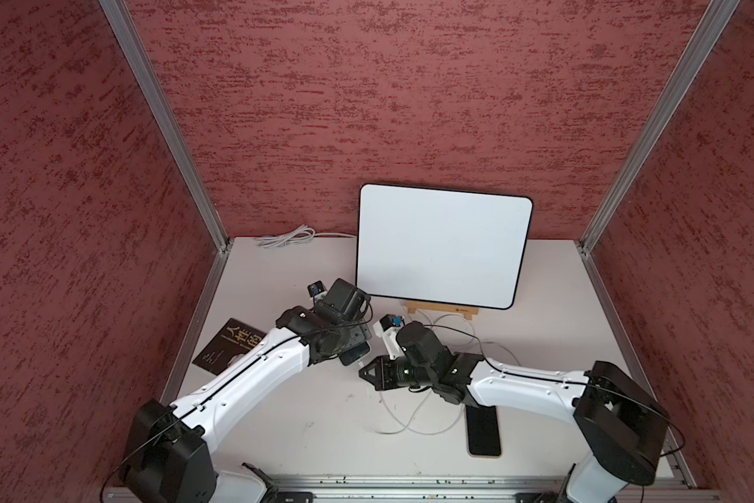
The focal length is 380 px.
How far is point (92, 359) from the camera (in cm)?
72.6
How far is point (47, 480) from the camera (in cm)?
63.0
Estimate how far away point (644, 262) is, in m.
1.010
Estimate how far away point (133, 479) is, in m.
0.436
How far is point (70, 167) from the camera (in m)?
0.675
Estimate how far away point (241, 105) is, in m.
0.924
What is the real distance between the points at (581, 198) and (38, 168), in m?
1.259
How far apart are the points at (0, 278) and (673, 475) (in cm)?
125.6
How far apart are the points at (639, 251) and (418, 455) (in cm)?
78.5
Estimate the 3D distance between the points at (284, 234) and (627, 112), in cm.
99.2
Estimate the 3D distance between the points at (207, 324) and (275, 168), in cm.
46.6
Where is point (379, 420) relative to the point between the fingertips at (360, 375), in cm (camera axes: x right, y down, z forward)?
3.8, 11.6, 5.3
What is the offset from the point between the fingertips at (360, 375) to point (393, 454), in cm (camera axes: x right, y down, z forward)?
7.2, 17.2, 0.7
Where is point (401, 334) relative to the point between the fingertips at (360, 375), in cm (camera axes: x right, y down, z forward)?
8.3, -10.8, -13.5
